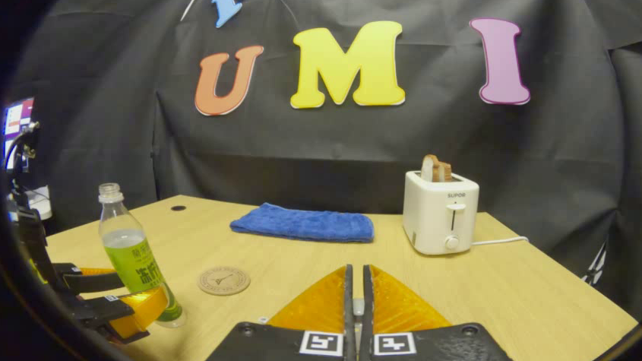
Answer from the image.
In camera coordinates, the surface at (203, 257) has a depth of 436 mm.
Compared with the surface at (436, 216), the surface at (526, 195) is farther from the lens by 107 mm.
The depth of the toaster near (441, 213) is 413 mm.
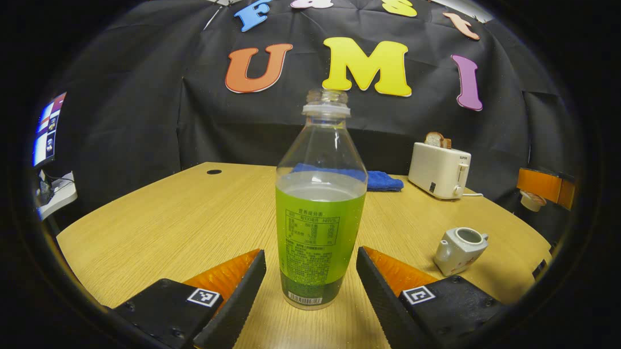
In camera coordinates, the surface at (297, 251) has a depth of 105 mm.
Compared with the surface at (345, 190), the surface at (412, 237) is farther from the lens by 150 mm.
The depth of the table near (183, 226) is 230 mm.
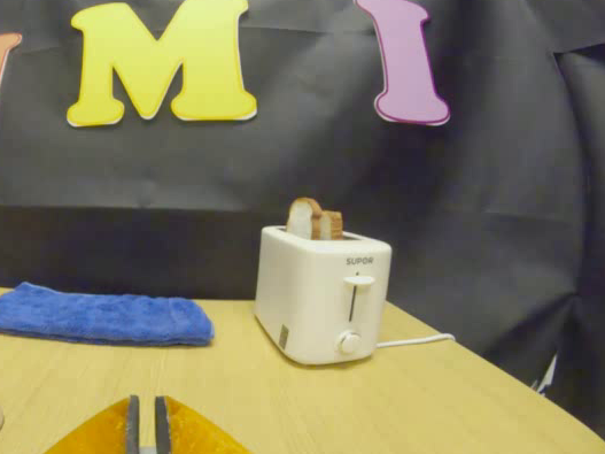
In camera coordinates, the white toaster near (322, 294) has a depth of 420 mm.
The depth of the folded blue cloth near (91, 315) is 436 mm.
